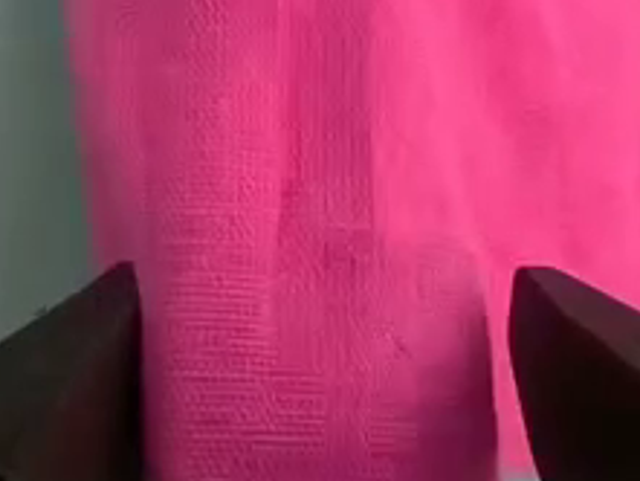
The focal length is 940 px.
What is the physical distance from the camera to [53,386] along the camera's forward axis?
0.241 feet

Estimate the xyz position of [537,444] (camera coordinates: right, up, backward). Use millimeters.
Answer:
(22, -21, -103)

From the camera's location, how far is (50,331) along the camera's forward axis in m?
0.084

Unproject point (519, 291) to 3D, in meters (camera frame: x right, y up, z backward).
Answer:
(0.022, -0.005, -0.106)

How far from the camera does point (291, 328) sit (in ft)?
0.322

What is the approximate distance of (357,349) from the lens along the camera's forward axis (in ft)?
0.327

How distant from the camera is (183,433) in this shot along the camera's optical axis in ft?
0.309

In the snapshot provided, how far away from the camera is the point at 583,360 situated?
90 millimetres

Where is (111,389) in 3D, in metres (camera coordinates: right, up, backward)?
(-0.019, -0.013, -0.086)

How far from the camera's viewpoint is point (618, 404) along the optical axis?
0.277ft

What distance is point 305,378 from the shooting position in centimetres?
9.8

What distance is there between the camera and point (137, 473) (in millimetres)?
98
